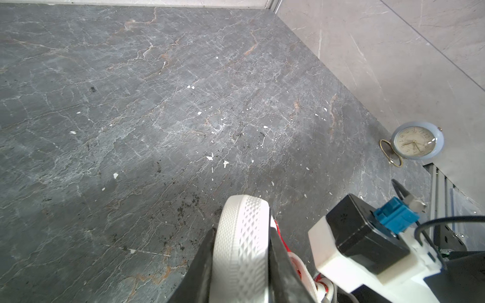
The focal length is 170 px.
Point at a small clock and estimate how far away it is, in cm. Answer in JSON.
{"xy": [416, 142], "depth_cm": 39.5}
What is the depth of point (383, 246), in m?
0.103
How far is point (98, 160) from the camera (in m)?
0.191
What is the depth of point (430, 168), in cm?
50.0
